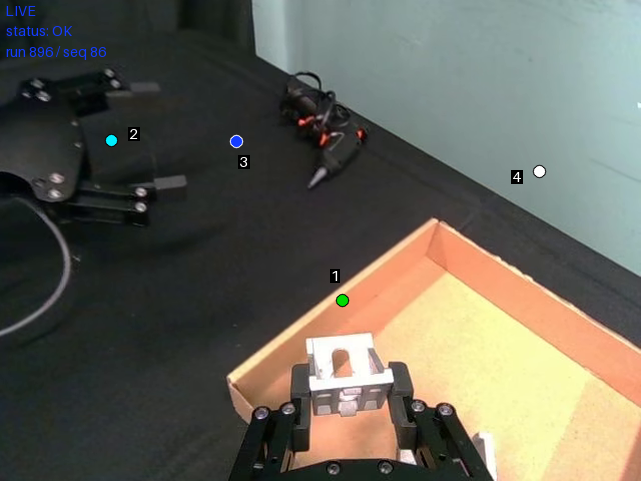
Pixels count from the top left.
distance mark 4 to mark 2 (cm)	62.3
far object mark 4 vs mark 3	mark 4
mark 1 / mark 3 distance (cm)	25.5
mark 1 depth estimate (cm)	26.1
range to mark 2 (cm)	42.1
